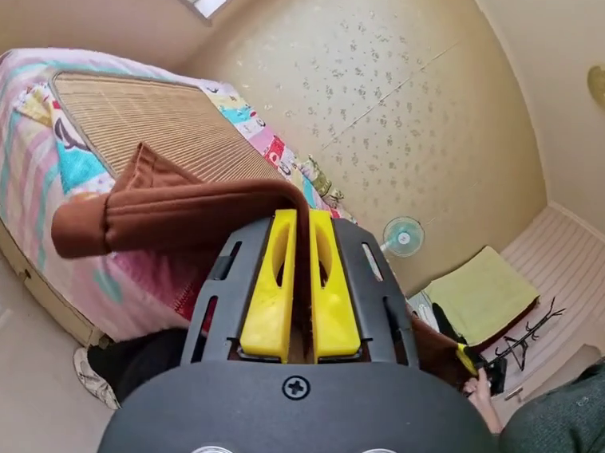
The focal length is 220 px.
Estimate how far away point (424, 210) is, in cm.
220.9
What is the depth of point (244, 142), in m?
1.193
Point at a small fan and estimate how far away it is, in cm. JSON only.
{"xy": [403, 238], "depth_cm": 200.8}
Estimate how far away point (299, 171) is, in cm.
182.1
